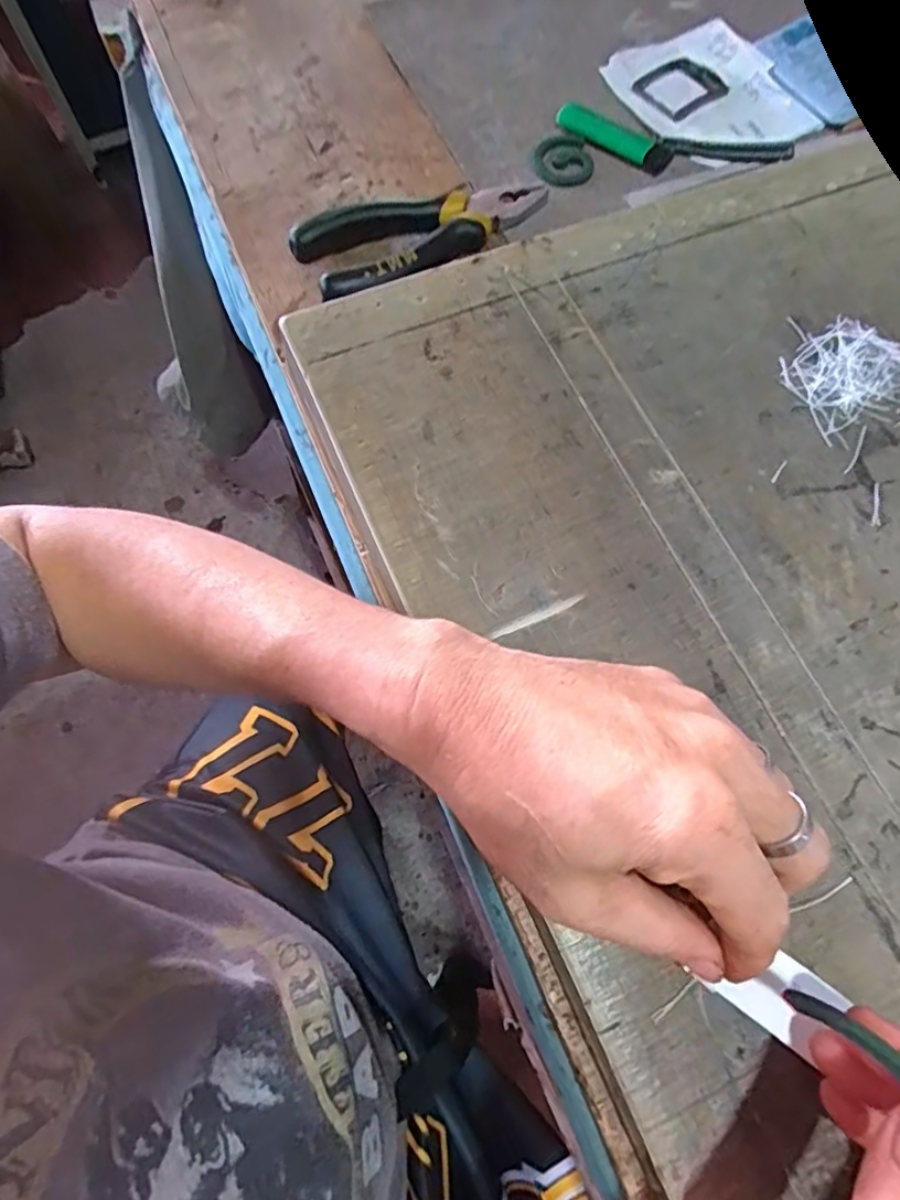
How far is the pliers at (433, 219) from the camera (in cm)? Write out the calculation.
Opposite edges: (302, 263), (545, 187)
Real span across the line of sight ≈ 15.1 cm
Apparent span = √((545 − 302)² + (263 − 187)²) = 255 px
Focal length ≈ 620 px
Distance from the camera = focal length × real span / apparent span = 620 × 15.1 / 255 = 36.7 cm
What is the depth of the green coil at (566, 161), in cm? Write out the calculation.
Opposite edges: (531, 161), (593, 161)
Real span across the line of sight ≈ 4.1 cm
Apparent span = 593 − 531 = 62 px
Distance from the camera = focal length × real span / apparent span = 620 × 4.1 / 62 = 41.0 cm
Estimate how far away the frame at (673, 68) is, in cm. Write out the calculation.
Opposite edges: (632, 85), (728, 91)
Real span across the line of sight ≈ 6.7 cm
Apparent span = √((728 − 632)² + (91 − 85)²) = 96 px
Distance from the camera = focal length × real span / apparent span = 620 × 6.7 / 96 = 43.3 cm
